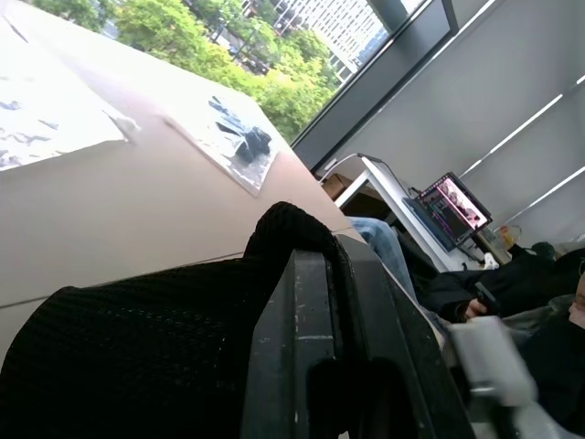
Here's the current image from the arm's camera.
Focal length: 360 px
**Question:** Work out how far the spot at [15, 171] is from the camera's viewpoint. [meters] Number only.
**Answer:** 0.261

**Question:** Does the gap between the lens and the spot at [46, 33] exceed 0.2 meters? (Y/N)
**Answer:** Y

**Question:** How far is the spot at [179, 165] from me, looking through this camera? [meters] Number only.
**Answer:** 0.431

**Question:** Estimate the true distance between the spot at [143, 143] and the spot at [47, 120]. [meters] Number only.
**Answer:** 0.107

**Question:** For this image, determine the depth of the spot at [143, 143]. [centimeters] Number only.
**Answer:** 40.7

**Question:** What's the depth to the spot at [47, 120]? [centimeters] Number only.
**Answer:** 31.0

